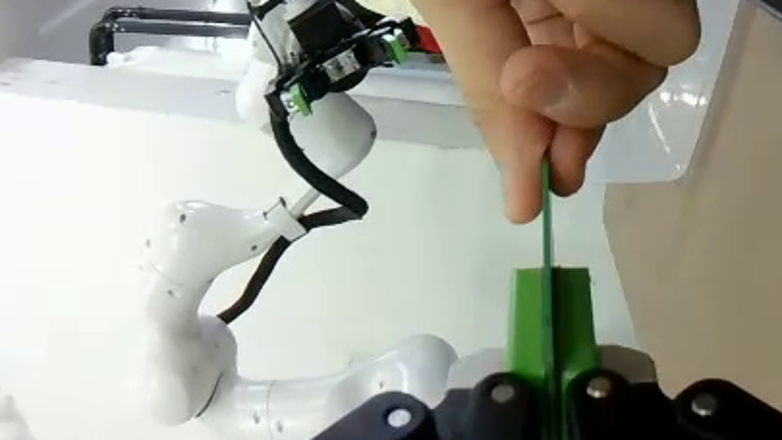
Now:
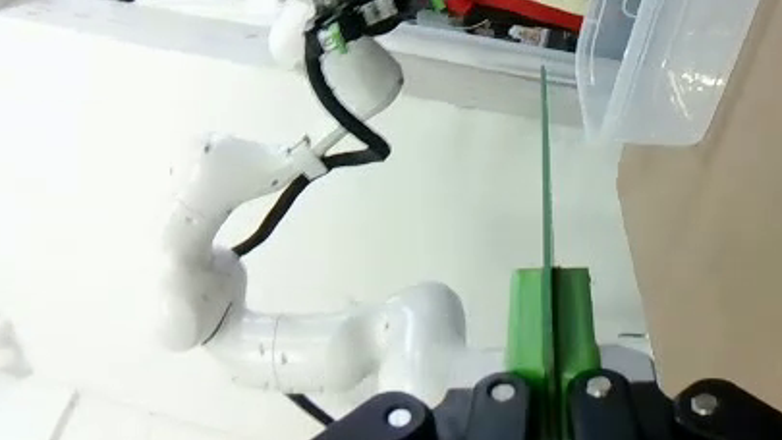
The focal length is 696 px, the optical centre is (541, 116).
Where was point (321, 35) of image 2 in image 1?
[283, 97]
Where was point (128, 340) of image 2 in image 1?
[128, 405]
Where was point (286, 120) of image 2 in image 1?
[261, 181]
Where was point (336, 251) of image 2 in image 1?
[329, 303]
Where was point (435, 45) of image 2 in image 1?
[411, 86]
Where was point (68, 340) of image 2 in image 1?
[68, 408]
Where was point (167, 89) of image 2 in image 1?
[145, 152]
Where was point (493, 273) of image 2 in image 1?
[484, 318]
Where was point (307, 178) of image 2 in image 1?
[287, 240]
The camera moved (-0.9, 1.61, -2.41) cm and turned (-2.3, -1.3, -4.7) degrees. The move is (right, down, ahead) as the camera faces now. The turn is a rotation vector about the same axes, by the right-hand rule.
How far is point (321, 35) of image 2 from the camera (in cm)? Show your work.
Match in image 1: (283, 97)
Lens distortion: too large to triangulate
Depth ≈ 63.1 cm
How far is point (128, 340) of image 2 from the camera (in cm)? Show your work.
Match in image 1: (128, 405)
Lens distortion: too large to triangulate
Depth ≈ 234.1 cm
